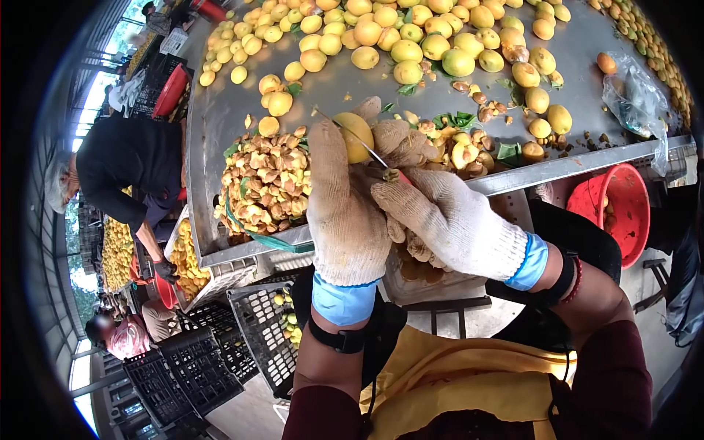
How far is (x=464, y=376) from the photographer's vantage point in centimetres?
27.1

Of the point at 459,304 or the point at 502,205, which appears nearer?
the point at 502,205

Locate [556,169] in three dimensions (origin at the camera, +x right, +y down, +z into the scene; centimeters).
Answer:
(25.3, -7.5, 22.6)

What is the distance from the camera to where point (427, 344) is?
0.372 m

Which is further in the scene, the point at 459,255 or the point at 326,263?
the point at 326,263

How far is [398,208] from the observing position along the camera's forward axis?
0.545ft

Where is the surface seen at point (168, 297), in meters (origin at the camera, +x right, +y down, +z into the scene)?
(-1.338, 0.474, 0.962)

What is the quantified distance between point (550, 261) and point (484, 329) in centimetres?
71.5

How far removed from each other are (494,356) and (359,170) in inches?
13.13

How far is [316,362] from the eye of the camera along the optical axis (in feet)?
0.744

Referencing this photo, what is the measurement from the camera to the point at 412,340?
0.367m

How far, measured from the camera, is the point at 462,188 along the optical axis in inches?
6.73

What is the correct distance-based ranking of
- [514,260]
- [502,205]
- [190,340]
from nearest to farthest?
1. [514,260]
2. [502,205]
3. [190,340]

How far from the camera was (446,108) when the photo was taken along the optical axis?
318 mm

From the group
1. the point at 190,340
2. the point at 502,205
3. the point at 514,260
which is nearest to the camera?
the point at 514,260

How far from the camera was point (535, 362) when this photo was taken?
234mm

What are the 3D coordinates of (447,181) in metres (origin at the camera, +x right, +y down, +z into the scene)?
(0.060, -0.035, 0.171)

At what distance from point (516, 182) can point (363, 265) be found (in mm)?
221

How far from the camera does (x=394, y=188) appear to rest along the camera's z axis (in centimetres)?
16.2

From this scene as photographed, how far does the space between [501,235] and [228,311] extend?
1.414m

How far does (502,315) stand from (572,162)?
0.660 metres

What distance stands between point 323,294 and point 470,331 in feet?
2.432

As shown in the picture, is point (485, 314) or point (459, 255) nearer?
point (459, 255)
